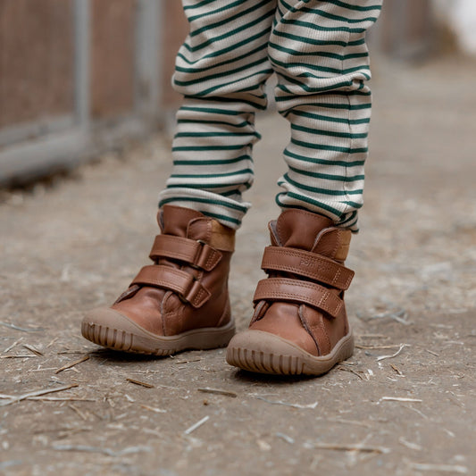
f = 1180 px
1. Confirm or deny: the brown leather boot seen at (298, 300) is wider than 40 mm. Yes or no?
yes
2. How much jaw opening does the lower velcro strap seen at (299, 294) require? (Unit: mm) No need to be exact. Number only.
20
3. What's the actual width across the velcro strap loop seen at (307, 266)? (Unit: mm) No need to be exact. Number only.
22
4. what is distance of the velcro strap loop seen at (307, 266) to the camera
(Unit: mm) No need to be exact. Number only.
1061
